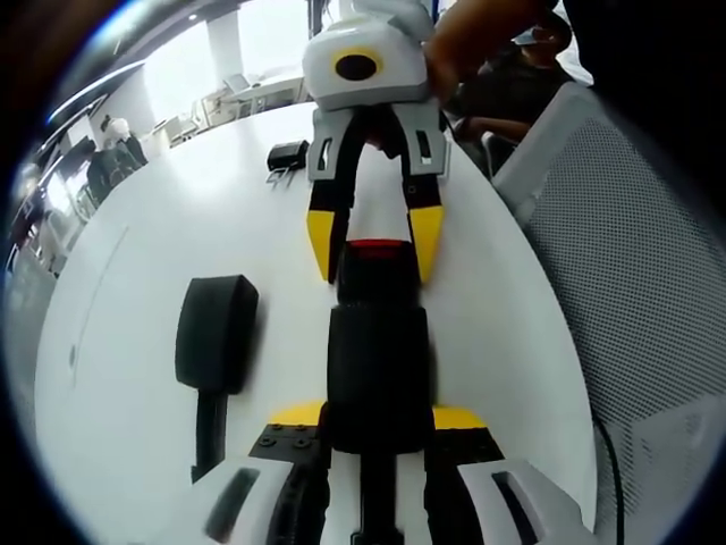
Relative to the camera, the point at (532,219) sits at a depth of 20.5 centimeters.
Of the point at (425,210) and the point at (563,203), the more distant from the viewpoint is the point at (563,203).
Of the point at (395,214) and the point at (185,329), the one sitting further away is the point at (395,214).
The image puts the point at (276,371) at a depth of 12.5 centimeters.
